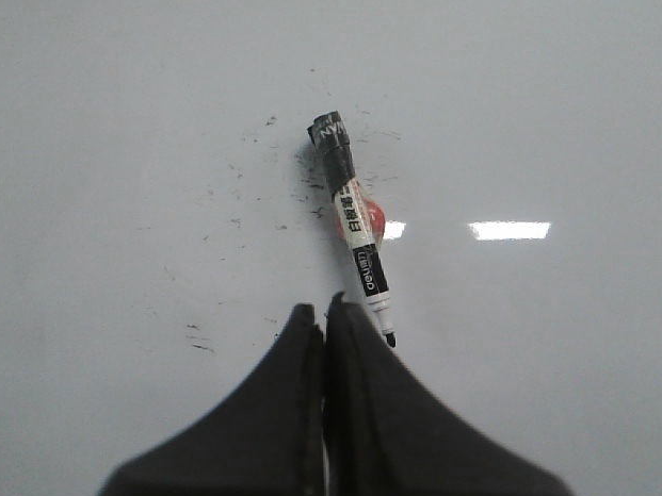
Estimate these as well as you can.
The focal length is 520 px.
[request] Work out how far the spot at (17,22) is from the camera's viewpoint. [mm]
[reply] Depth: 332 millimetres.
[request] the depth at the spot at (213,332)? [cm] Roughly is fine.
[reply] I'd estimate 32 centimetres.
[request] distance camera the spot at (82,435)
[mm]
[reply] Approximately 322 millimetres.
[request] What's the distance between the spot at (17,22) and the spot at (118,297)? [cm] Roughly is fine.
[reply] Looks like 19 centimetres.
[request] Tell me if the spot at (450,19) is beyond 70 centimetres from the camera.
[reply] no
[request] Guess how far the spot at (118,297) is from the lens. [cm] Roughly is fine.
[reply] Around 32 centimetres.
